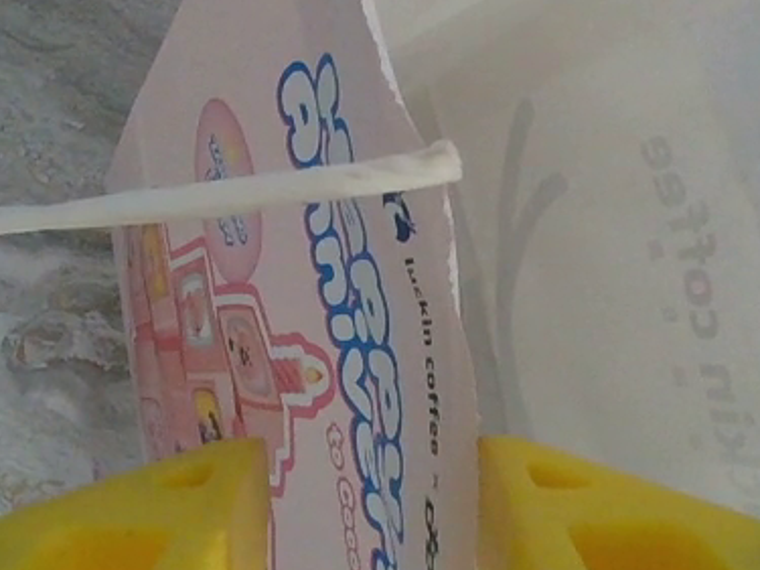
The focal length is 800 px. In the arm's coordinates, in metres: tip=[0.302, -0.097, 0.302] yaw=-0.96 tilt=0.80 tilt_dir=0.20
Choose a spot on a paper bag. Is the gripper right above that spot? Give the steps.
Paper bag: pixel (673, 203)
Where the gripper would land: (310, 469)
Gap right in the image ≈ 0.106 m
Gap up in the image ≈ 0.057 m
Image right, in the arm's axes = (cos(yaw), sin(yaw)) = (cos(-0.96), sin(-0.96)) = (0.574, -0.819)
Image up, in the arm's axes = (-sin(yaw), cos(yaw)) = (0.819, 0.574)
Move = gap right * image right + gap up * image up = 0.106 * (0.574, -0.819) + 0.057 * (0.819, 0.574) = (0.108, -0.054) m
Goal = tip + move = (0.302, -0.097) + (0.108, -0.054) = (0.410, -0.151) m
Distance to move = sqrt(0.108^2 + (-0.054)^2) = 0.121 m
Lined up (within 0.02 m)? 0.121 >= 0.02, so no
